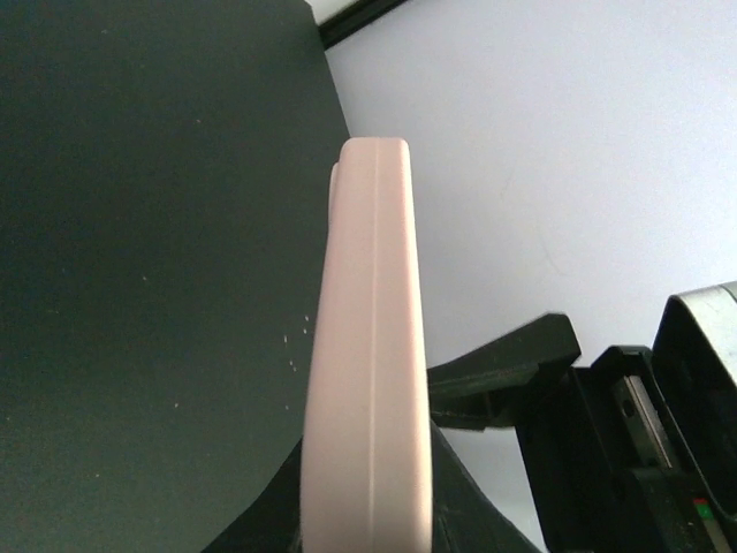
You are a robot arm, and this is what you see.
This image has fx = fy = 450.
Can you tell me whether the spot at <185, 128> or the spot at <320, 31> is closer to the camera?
The spot at <185, 128>
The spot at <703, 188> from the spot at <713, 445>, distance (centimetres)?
About 50.9 centimeters
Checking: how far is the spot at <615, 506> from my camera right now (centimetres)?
About 14.2 centimeters
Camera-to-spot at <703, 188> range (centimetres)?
About 51.7 centimeters
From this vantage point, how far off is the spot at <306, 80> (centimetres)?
About 56.6 centimeters
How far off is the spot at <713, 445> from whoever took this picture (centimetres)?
About 12.6 centimeters
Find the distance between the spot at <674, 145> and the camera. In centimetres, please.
About 52.5 centimeters
